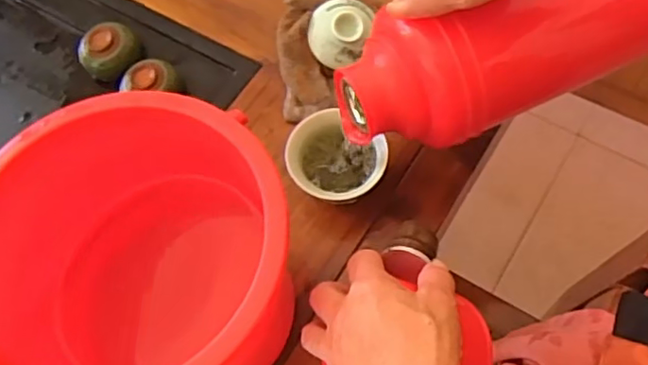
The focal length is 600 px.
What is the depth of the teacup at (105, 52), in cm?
66.3
